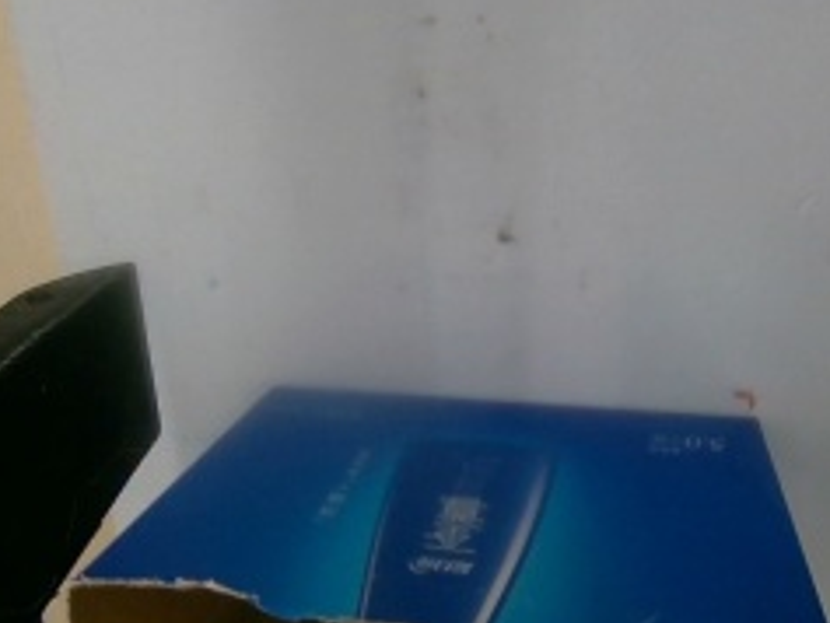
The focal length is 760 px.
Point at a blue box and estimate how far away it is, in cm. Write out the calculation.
Location: (390, 530)
Edge pixels: (124, 535), (797, 538)
Size in pixels = sqrt((797 - 124)^2 + (538 - 535)^2) = 673 px
True size ≈ 24.7 cm
Depth = focal length * true size / size in pixels = 760 * 24.7 / 673 = 27.9 cm
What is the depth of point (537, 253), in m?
0.357
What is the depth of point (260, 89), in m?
0.360
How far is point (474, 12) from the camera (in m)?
0.330
